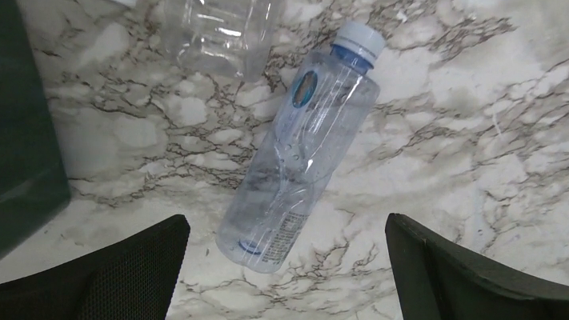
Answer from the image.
- Looking at the bottle at (331, 95), how wide is it? Roughly is fine.
- 5 cm.
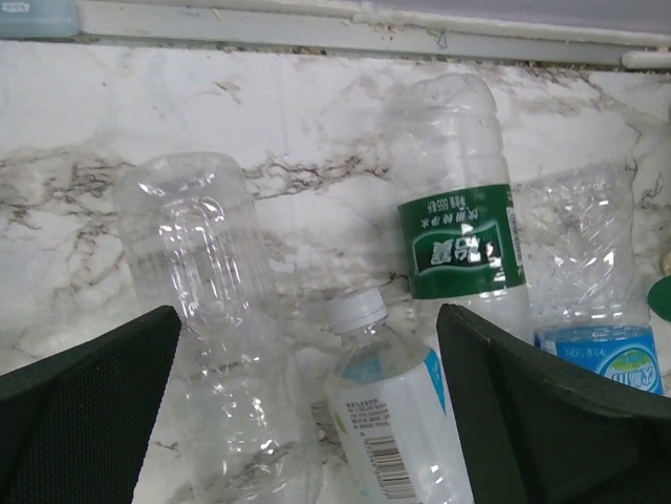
- Looking at the green label at (459, 223), how wide is it? Roughly is fine.
- 6 cm.
